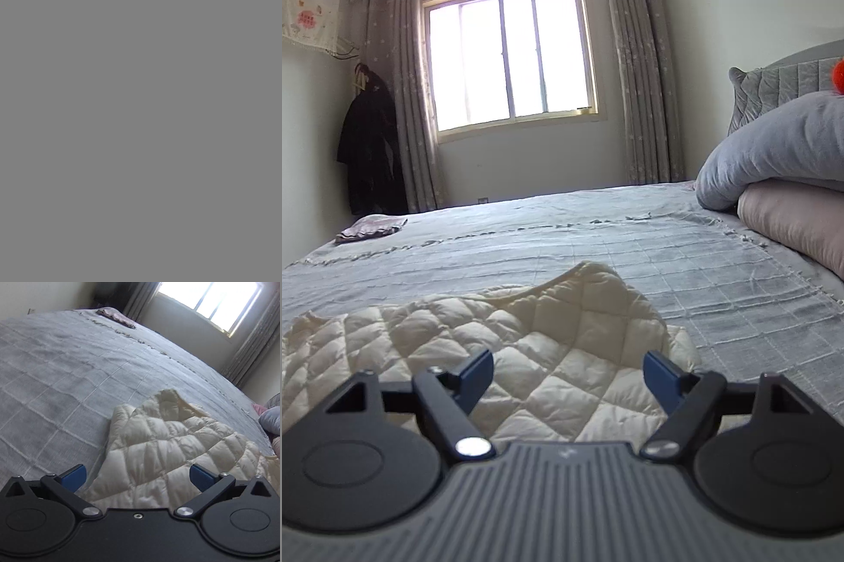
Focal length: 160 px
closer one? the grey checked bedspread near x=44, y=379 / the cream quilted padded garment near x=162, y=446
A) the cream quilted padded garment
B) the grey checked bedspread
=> A
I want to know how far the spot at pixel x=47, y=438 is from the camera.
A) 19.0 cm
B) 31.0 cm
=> A
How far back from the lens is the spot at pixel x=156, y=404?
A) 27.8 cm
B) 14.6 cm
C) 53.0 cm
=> A
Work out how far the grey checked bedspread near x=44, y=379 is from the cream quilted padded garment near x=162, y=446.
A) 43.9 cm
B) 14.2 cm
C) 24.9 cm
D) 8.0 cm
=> C
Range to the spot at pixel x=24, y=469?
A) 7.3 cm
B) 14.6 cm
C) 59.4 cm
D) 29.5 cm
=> B
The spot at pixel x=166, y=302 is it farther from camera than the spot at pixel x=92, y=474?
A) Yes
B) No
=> A
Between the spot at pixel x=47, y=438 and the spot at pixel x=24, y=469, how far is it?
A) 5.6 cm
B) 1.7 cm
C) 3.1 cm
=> A
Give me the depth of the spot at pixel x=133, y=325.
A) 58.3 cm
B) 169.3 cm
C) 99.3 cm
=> C
